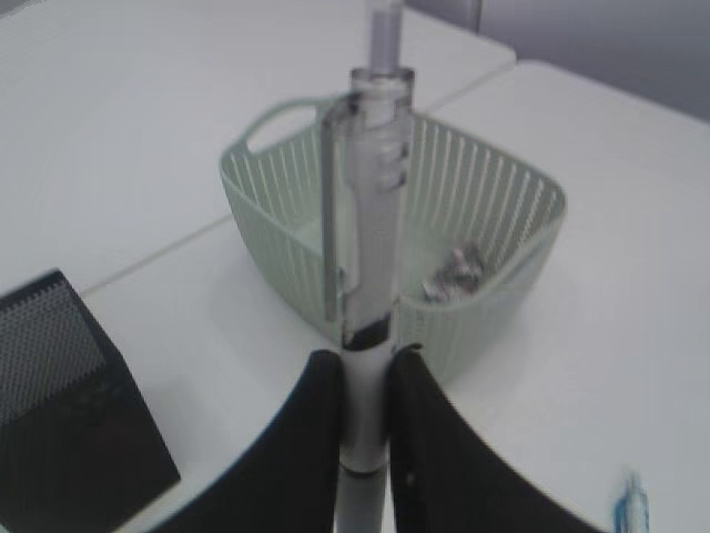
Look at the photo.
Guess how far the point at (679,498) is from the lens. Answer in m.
0.293
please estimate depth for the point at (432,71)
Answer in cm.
66.3
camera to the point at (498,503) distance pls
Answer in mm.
67
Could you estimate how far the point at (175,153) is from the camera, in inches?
21.0
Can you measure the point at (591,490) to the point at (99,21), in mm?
814
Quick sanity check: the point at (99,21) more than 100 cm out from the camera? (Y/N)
N.
